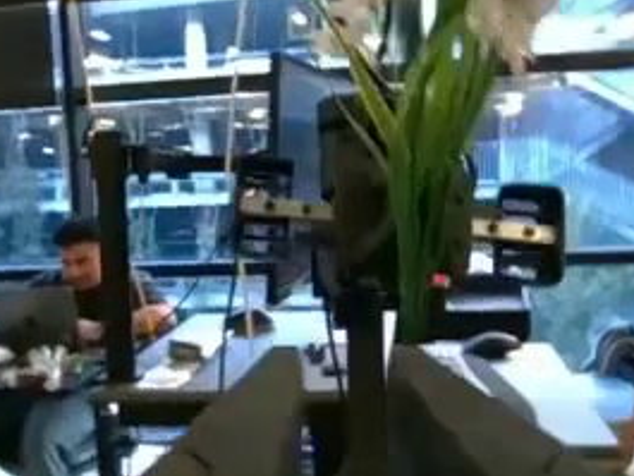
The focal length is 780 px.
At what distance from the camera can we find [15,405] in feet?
8.457

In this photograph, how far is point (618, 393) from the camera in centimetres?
330.8

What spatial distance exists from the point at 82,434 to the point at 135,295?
4.961 ft

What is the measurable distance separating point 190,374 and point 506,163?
2.559 m

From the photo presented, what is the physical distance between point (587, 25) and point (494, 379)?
97.37 inches

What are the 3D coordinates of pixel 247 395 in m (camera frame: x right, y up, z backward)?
(-0.008, -0.017, -0.084)

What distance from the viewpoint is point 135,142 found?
121.7cm

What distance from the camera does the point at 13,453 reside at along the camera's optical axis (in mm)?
2606

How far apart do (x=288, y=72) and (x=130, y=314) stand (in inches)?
18.04

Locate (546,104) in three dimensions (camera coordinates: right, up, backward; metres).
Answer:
(1.009, 0.590, -3.462)

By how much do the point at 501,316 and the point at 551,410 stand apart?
47.90 inches

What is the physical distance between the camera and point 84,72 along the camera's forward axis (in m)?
3.395

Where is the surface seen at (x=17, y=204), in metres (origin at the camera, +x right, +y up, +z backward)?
(-1.355, 0.151, -3.440)

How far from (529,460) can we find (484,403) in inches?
0.55

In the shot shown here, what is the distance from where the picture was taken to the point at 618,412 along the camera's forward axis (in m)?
3.281

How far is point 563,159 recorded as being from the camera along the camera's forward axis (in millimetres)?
3484

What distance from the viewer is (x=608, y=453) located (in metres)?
1.095

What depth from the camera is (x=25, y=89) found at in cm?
335.8
